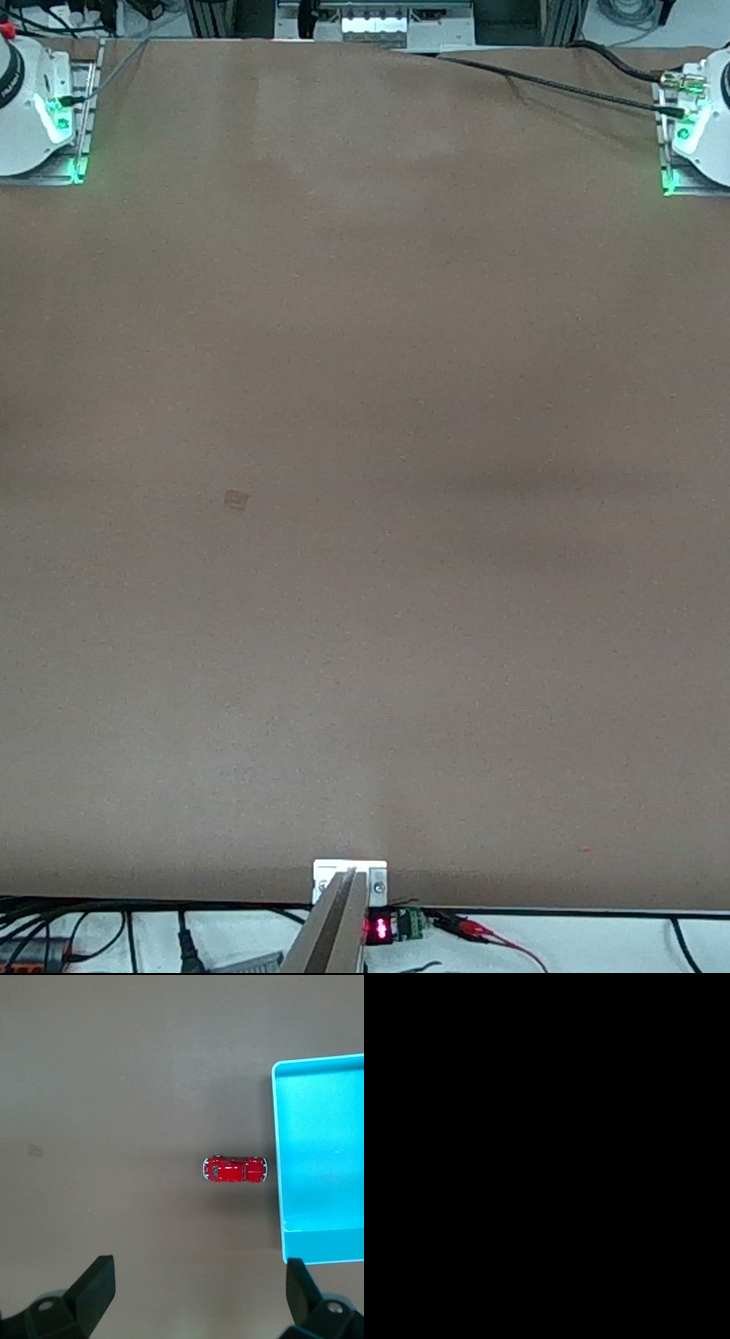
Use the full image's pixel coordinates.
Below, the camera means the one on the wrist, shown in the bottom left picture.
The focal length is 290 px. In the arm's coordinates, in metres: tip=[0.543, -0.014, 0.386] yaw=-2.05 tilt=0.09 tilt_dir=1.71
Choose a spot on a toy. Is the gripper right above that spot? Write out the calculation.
Toy: pixel (235, 1169)
Going straight down, the gripper lands at: (228, 1156)
Error right in the image ≈ 0.012 m
Error up in the image ≈ -0.017 m
Image right, in the arm's axes = (cos(yaw), sin(yaw)) = (cos(-2.05), sin(-2.05)) = (-0.461, -0.887)
Image up, in the arm's axes = (-sin(yaw), cos(yaw)) = (0.887, -0.461)
Move = error right × image right + error up × image up = 0.012 × (-0.461, -0.887) + (-0.017) × (0.887, -0.461) = (-0.021, -0.003) m
Target = tip + move = (0.543, -0.014) + (-0.021, -0.003) = (0.522, -0.017) m
Length of the move = √((-0.021)² + (-0.003)²) = 0.021 m
Lined up (within 0.02 m)? 0.021 ≥ 0.02, so no
